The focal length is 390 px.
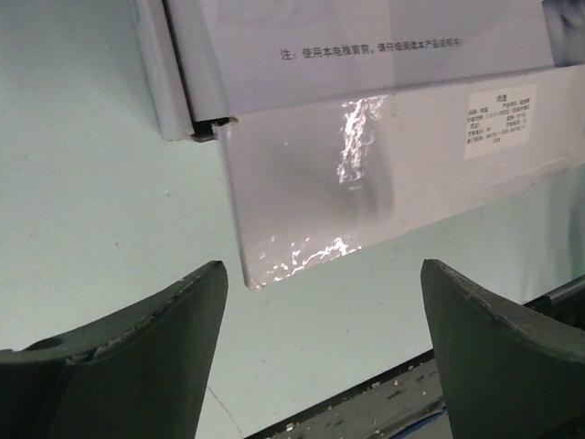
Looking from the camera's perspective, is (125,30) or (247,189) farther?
(125,30)

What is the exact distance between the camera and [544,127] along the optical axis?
18.9 cm

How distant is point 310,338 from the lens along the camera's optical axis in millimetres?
273

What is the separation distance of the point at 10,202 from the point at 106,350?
0.507 ft

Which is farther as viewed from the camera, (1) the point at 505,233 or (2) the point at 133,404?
(1) the point at 505,233

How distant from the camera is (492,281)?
1.150 ft

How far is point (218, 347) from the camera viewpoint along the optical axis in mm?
245

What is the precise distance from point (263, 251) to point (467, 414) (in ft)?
0.255

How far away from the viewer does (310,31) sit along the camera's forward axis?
5.16 inches

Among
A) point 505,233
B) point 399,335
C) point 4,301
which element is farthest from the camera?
point 505,233

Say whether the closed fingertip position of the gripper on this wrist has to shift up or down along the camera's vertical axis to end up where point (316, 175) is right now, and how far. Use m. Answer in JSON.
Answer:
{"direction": "up", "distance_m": 0.035}

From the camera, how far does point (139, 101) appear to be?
0.206 metres

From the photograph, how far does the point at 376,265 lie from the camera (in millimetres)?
288

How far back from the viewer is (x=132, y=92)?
20.4cm

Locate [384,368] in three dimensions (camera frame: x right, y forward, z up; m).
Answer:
(0.074, 0.307, -0.118)

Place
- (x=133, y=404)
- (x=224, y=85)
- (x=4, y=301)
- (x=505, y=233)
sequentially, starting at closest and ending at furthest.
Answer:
(x=133, y=404) → (x=224, y=85) → (x=4, y=301) → (x=505, y=233)

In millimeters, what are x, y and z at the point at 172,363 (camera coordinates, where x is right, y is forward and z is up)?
(-29, 100, -36)

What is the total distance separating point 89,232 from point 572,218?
0.444 metres

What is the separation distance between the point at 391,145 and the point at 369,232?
35mm

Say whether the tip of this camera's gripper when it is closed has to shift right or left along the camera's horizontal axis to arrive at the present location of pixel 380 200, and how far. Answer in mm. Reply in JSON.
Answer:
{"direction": "right", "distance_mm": 23}

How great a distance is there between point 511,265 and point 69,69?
1.227 feet

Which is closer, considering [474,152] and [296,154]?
[296,154]

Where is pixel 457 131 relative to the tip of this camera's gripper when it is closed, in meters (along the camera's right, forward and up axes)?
(0.058, 0.013, 0.057)

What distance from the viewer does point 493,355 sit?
3.24 inches

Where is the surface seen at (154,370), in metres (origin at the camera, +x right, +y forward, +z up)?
(-0.031, 0.091, -0.034)

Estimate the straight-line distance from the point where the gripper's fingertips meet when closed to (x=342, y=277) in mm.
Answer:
132
